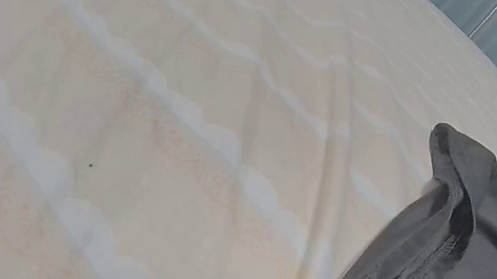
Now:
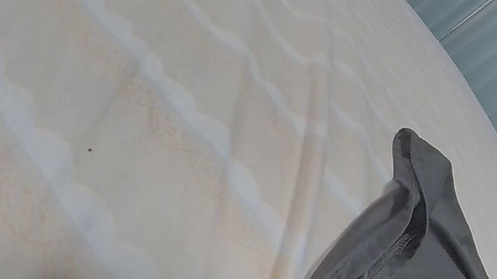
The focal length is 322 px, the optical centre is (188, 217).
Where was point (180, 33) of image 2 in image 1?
[185, 49]
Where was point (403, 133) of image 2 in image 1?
[439, 128]
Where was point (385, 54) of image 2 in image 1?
[411, 52]
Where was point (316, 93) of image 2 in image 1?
[337, 94]
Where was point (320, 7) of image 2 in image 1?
[335, 13]
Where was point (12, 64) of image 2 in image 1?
[17, 91]
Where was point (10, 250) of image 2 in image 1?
[8, 265]
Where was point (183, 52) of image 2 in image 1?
[189, 66]
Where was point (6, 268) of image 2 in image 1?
out of view
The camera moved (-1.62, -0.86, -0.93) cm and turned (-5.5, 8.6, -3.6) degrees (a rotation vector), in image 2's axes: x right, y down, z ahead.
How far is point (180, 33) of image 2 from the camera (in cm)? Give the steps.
Same point in image 1: (185, 49)
Lens distortion: too large to triangulate
Estimated depth ≈ 18.1 cm
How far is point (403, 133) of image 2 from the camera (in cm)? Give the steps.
Same point in image 1: (439, 128)
Lens distortion: too large to triangulate
Estimated depth ≈ 26.9 cm
